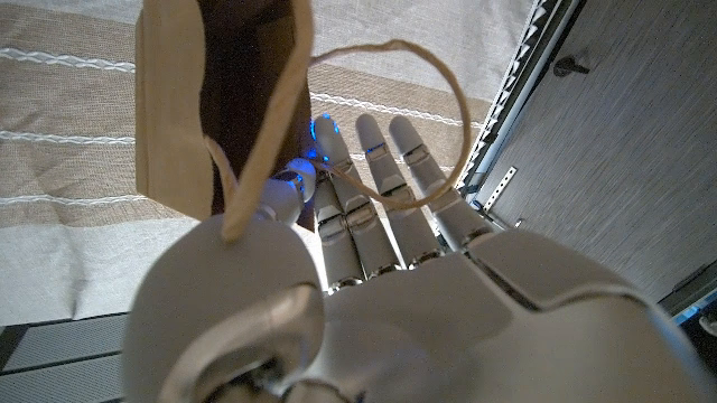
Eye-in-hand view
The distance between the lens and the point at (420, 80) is 51.3 centimetres.
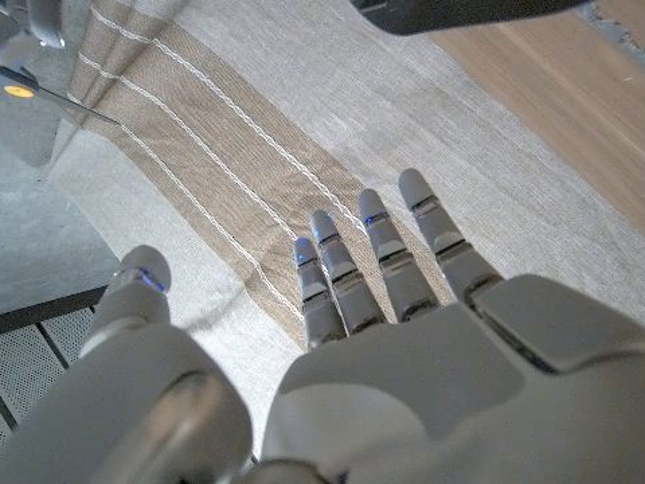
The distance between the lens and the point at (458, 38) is 39.4 centimetres.
